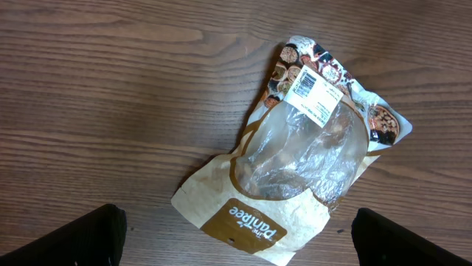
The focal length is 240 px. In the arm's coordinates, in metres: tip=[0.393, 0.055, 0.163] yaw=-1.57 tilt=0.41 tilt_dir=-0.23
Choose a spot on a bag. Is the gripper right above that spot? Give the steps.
Bag: at (259, 199)
Where the gripper would land: (220, 156)
Error right in the image: about 0.035 m
Error up in the image: about -0.033 m
Image right, in the arm's axes = (cos(yaw), sin(yaw)) = (cos(-1.57), sin(-1.57)) = (0.001, -1.000)
Image up, in the arm's axes = (-sin(yaw), cos(yaw)) = (1.000, 0.001)
Move = error right * image right + error up * image up = 0.035 * (0.001, -1.000) + (-0.033) * (1.000, 0.001) = (-0.033, -0.035) m
Goal = tip + move = (0.393, 0.055) + (-0.033, -0.035) = (0.360, 0.020) m
Length of the move = sqrt((-0.033)^2 + (-0.035)^2) = 0.048 m
Lined up (within 0.02 m)? 0.048 >= 0.02, so no
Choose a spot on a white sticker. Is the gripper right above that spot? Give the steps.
White sticker: at (313, 96)
Where the gripper would land: (220, 156)
Error right in the image: about 0.082 m
Error up in the image: about 0.061 m
Image right, in the arm's axes = (cos(yaw), sin(yaw)) = (cos(-1.57), sin(-1.57)) = (0.001, -1.000)
Image up, in the arm's axes = (-sin(yaw), cos(yaw)) = (1.000, 0.001)
Move = error right * image right + error up * image up = 0.082 * (0.001, -1.000) + 0.061 * (1.000, 0.001) = (0.061, -0.082) m
Goal = tip + move = (0.393, 0.055) + (0.061, -0.082) = (0.454, -0.027) m
Length of the move = sqrt(0.061^2 + (-0.082)^2) = 0.102 m
Lined up (within 0.02 m)? 0.102 >= 0.02, so no
